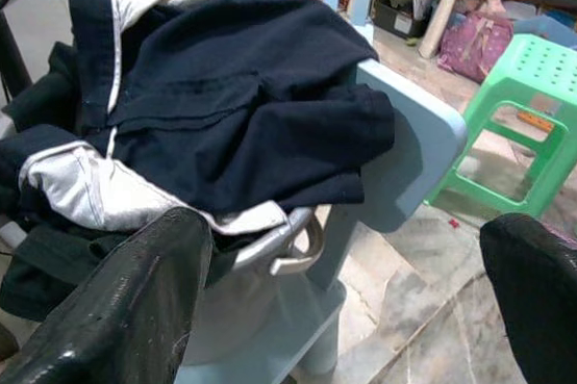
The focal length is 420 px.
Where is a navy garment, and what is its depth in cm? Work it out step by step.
Location: (237, 113)
Edges: (83, 103), (374, 90)
Size in the image = √((374 − 83)² + (103 − 90)²) = 291 px
Actual size ≈ 27.6 cm
Depth = focal length × actual size / size in the image = 420 × 27.6 / 291 = 39.8 cm
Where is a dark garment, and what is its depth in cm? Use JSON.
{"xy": [53, 261], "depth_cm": 28.3}
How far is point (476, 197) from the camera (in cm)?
109.4
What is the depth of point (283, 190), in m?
0.365
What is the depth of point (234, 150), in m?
0.360
